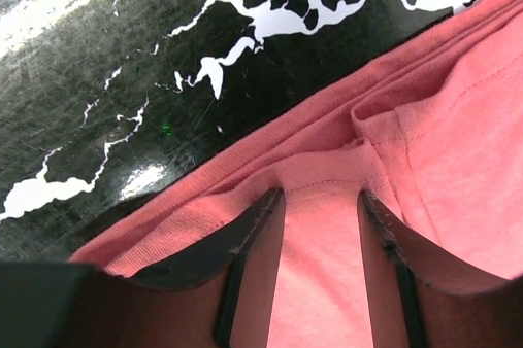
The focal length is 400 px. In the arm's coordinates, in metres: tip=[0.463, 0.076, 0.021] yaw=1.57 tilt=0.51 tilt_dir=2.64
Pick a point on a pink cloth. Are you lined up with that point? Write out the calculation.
Pink cloth: at (499, 130)
Spot straight below the gripper: (315, 198)
Error right in the image ≈ 0.077 m
Error up in the image ≈ 0.021 m
Image right, in the arm's axes = (cos(yaw), sin(yaw)) = (cos(1.57), sin(1.57)) = (0.001, 1.000)
Image up, in the arm's axes = (-sin(yaw), cos(yaw)) = (-1.000, 0.001)
Move = error right × image right + error up × image up = 0.077 × (0.001, 1.000) + 0.021 × (-1.000, 0.001) = (-0.021, 0.077) m
Target = tip + move = (0.463, 0.076) + (-0.021, 0.077) = (0.442, 0.153) m
Length of the move = √((-0.021)² + 0.077²) = 0.080 m
Lined up (within 0.02 m)? 0.080 ≥ 0.02, so no
